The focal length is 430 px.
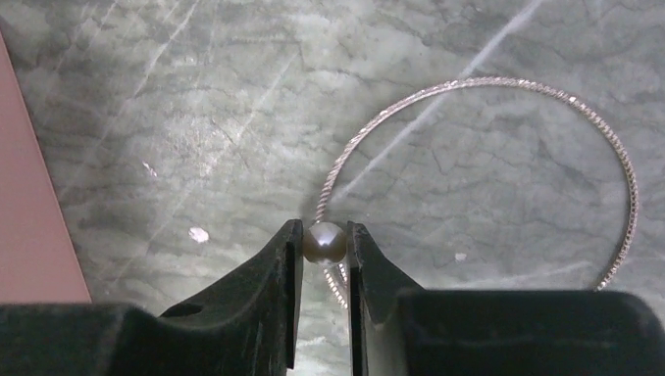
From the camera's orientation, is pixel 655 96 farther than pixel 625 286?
No

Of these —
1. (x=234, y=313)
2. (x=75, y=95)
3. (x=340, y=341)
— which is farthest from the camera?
(x=340, y=341)

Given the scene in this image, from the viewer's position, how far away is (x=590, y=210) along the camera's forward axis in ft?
0.473

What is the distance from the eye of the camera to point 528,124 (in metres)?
0.134

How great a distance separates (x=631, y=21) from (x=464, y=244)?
0.087 metres

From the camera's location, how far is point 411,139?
14.0 centimetres

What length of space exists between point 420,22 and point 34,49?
0.406 ft

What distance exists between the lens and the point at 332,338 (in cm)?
17.7

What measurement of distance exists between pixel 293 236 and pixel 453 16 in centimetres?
8.0

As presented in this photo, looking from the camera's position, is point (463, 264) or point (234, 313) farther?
point (463, 264)

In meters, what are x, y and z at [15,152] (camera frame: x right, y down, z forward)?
(-0.105, -0.012, 0.141)

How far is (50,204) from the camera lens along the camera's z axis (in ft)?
0.515

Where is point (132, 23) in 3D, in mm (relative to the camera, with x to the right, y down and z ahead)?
(-62, -51, 132)

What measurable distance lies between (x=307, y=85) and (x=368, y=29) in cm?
2.6

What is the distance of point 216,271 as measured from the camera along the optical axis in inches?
6.62

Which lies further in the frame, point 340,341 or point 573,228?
point 340,341

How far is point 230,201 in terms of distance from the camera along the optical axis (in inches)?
6.10

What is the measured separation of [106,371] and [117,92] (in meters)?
0.131

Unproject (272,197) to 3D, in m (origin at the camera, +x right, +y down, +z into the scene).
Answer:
(-0.021, 0.003, 0.153)

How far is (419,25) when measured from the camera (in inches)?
4.93

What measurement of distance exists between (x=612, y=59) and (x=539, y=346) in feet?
0.413

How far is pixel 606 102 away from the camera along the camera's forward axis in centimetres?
12.9

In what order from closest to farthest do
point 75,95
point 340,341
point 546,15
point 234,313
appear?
1. point 234,313
2. point 546,15
3. point 75,95
4. point 340,341
